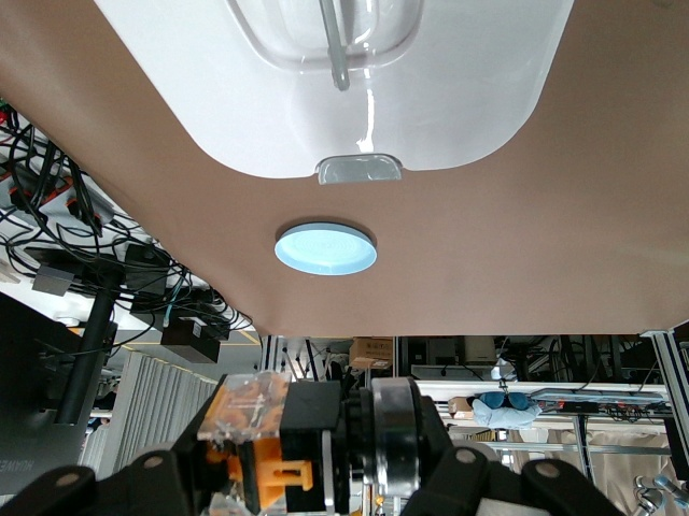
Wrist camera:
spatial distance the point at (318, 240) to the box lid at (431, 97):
20 in
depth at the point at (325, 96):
10 in
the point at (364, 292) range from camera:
39 in
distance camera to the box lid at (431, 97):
10 in
